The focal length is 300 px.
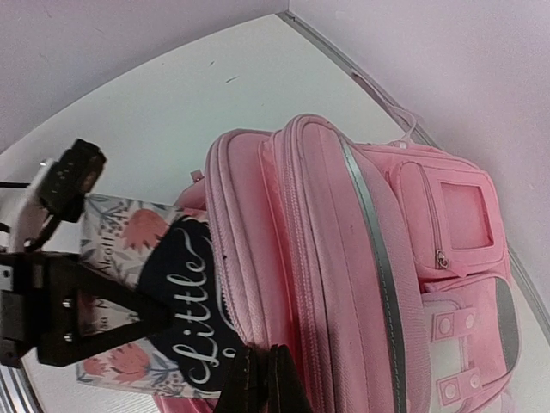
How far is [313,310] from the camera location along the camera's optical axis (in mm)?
108

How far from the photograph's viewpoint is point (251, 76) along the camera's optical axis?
48.8 centimetres

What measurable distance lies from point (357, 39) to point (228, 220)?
0.524 meters

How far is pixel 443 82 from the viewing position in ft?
1.236

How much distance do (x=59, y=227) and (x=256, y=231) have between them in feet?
1.319

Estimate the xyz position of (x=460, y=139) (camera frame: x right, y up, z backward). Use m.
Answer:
(0.311, 0.110, -0.405)

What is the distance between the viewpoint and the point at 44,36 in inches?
13.53

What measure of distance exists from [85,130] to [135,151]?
4.93 inches

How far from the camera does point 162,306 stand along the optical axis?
173 mm

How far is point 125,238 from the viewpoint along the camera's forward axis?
6.98 inches

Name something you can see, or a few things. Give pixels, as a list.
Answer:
- bag (344,258)

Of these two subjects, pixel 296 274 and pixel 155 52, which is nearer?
pixel 296 274

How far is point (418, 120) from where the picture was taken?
469mm

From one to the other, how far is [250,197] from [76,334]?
13.2 centimetres

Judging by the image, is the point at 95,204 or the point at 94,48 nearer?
the point at 95,204

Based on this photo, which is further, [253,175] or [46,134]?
[46,134]

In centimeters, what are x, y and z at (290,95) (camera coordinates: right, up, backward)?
(3.6, 18.7, -47.1)

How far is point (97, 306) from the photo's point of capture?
153 millimetres
